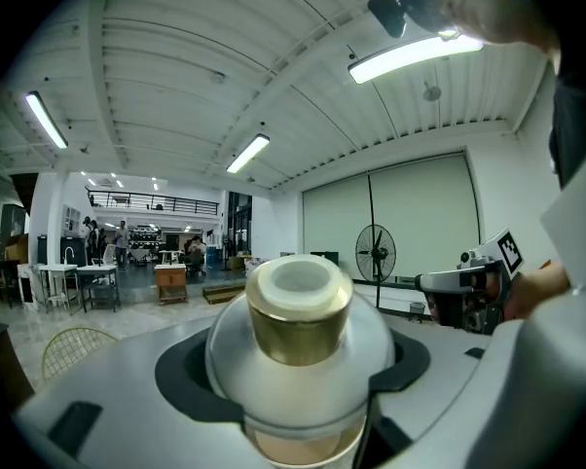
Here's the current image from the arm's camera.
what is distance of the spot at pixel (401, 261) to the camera approx. 212.0 cm
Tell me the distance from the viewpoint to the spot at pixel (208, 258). approx. 634.1 cm
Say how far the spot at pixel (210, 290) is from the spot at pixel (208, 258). approx. 399.4 cm
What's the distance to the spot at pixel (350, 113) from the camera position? approx. 157.0 cm
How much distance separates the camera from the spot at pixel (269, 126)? approx. 186.6 cm
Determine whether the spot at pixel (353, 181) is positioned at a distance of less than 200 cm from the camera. no
